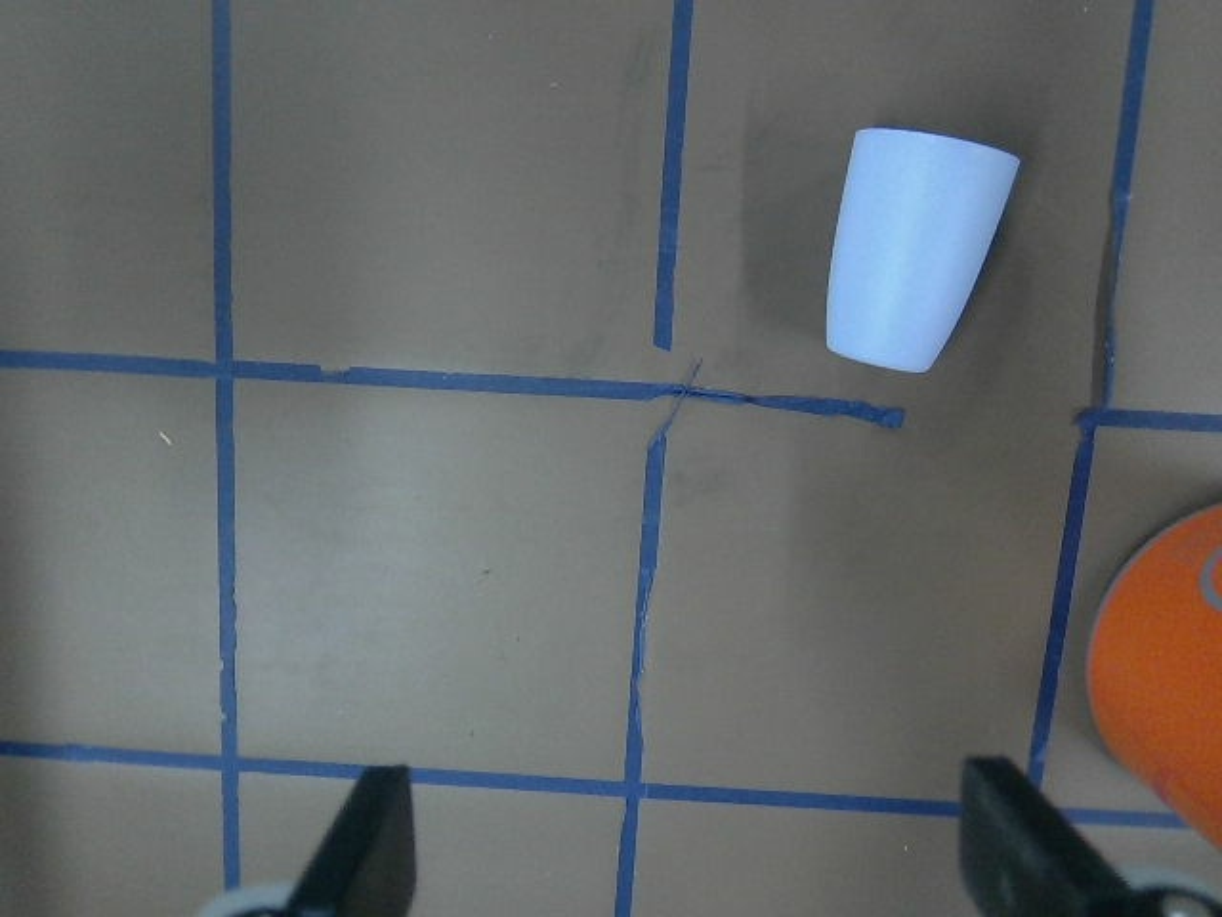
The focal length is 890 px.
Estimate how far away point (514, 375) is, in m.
0.492
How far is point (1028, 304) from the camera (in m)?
0.481
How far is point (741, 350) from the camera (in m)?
0.488
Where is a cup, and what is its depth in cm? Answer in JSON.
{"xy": [923, 201], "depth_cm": 40.6}
